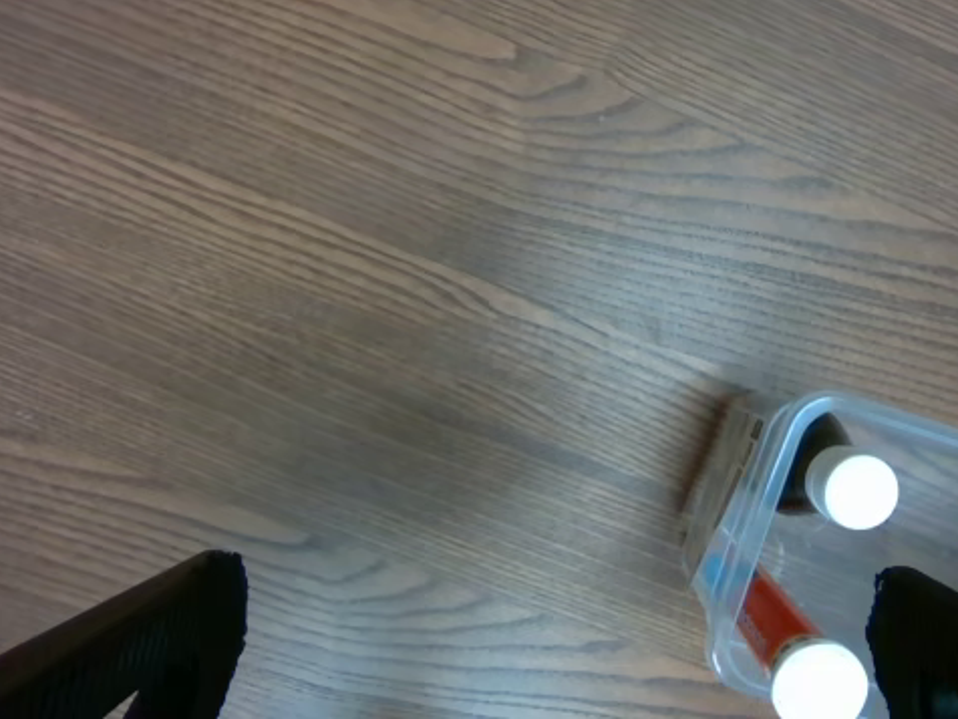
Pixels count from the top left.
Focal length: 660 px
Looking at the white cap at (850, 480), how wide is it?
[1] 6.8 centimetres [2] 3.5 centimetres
2

